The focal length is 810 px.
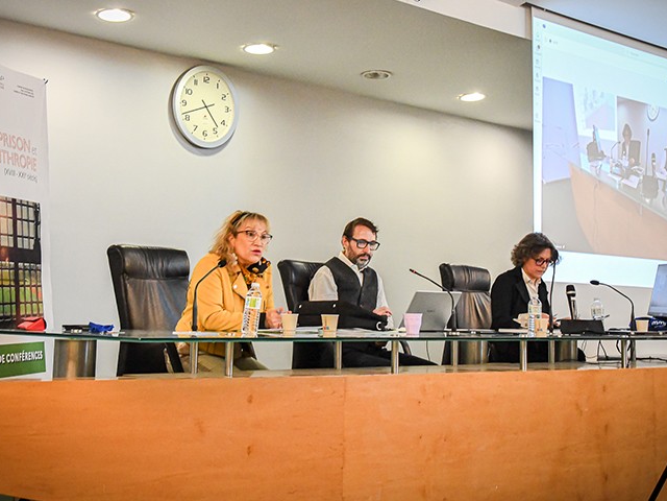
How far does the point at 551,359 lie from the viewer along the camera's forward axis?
2822 mm

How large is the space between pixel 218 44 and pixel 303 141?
1066 millimetres

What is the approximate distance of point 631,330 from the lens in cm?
349

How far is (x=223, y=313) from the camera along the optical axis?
2979 mm

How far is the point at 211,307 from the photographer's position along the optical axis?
3.02 meters

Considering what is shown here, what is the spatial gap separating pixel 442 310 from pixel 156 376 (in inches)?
63.4

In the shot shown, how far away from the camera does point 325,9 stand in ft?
14.3

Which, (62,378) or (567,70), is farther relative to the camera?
(567,70)

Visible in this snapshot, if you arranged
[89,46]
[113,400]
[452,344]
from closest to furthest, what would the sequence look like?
[113,400] < [452,344] < [89,46]

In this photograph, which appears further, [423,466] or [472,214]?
[472,214]

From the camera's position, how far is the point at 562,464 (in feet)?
8.22

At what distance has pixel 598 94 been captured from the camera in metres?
5.04

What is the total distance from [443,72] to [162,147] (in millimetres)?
1943

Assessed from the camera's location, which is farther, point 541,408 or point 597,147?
point 597,147

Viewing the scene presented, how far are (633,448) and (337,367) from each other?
1.07 m

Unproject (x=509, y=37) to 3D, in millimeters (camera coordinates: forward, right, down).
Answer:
(4856, 1054, -1279)

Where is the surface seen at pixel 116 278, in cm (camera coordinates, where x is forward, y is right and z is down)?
(327, -87, 11)

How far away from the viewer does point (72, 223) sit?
186 inches

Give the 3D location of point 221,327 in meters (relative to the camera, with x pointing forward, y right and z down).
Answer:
(2.96, -0.41, 0.28)

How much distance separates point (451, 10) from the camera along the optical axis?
4.54 metres

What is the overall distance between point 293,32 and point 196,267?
199 cm

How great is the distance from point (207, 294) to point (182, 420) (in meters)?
1.16

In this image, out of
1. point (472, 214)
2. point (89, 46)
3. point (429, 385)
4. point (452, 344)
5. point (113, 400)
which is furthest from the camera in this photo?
point (472, 214)
